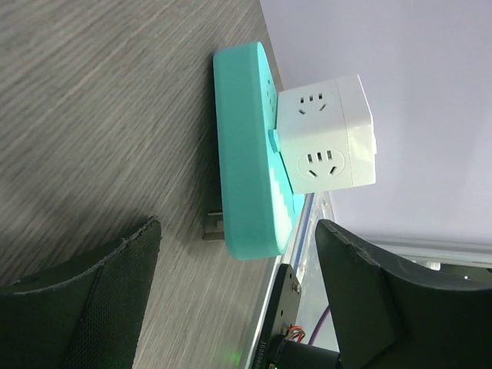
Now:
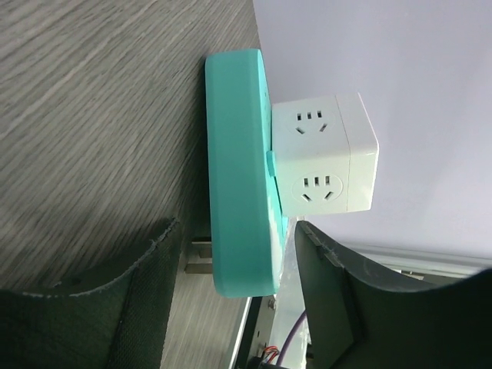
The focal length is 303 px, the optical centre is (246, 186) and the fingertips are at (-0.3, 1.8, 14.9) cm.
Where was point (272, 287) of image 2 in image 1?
[276, 248]
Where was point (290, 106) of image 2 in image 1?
[294, 92]
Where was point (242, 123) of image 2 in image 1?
[246, 106]
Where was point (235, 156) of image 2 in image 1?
[241, 135]
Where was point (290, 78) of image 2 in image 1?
[305, 72]
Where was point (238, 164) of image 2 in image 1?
[244, 142]
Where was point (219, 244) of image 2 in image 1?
[229, 215]
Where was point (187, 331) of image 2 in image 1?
[207, 293]
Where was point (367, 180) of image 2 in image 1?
[366, 152]
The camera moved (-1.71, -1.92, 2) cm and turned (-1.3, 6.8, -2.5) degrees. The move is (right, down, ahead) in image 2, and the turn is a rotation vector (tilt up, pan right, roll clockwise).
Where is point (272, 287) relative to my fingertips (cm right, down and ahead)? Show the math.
Match in image 1: (276, 248)
Lens distortion: small
With the camera's turn undone = (276, 248) rotated by (1.3, -6.8, 2.5) degrees = (237, 241)
Parallax in y = 241 - 287 = -46 px
Pixels from centre = 241 - 186 = 55 px
Depth = (focal length × move down - pixels from centre × move ahead) / parallax = (303 × (-1.92) - 55 × 2) / (-46) = (-581.76 - 110) / (-46) = -691.76 / (-46) = 15.0 cm
Right of the camera = (x - centre x) × depth / focal length = (272 - 246) × 15.0 / 303 = 1.3 cm
Down from the camera = (y - centre y) × depth / focal length = (287 - 186) × 15.0 / 303 = 5.0 cm
Offset = (right, down, depth) - fingertips = (1.3, 5.0, 15.0) - (-0.3, 1.8, 14.9) = (1.6, 3.2, 0.1) cm
Between the fingers? no
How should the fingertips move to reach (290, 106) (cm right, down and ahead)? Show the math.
Match in image 1: (294, 92)
Lens distortion: small
With the camera's turn undone = (294, 92) rotated by (1.3, -6.8, 2.5) degrees = (262, 87)
Parallax in x = 262 - 290 = -28 px
Pixels from centre = 262 - 246 = 16 px
Depth = (focal length × move right - pixels from centre × move ahead) / parallax = (303 × (-1.71) - 16 × 2) / (-28) = (-518.13 - 32) / (-28) = -550.13 / (-28) = 19.6 cm
Right of the camera = (x - centre x) × depth / focal length = (290 - 246) × 19.6 / 303 = 2.8 cm
Down from the camera = (y - centre y) × depth / focal length = (106 - 186) × 19.6 / 303 = -5.2 cm
Offset = (right, down, depth) - fingertips = (2.8, -5.2, 19.6) - (-0.3, 1.8, 14.9) = (3.1, -7.0, 4.7) cm
Between the fingers? no
